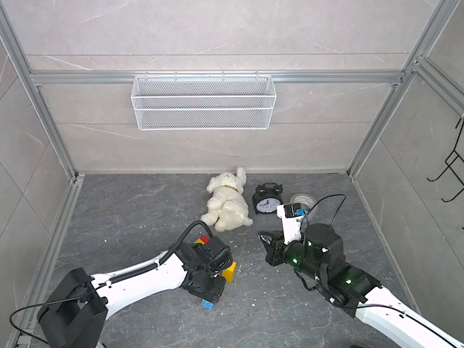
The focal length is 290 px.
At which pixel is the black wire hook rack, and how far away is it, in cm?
(455, 161), 77.6 cm
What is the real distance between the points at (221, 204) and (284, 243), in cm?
34.3
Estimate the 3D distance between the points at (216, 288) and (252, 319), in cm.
20.6
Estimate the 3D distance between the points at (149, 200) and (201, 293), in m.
0.50
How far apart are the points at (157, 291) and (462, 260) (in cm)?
80.6
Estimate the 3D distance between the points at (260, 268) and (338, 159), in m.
0.61
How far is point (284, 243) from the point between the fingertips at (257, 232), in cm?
10.5
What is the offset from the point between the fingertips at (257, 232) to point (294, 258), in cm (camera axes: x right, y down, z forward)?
5.8, 4.2, -11.9
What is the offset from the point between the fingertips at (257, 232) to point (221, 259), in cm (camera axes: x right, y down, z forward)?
-10.2, 5.1, -9.2
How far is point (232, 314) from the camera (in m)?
0.87
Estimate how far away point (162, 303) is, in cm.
88.7
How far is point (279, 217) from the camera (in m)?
0.69
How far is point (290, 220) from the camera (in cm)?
67.0
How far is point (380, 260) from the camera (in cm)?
98.0
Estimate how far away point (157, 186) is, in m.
1.19
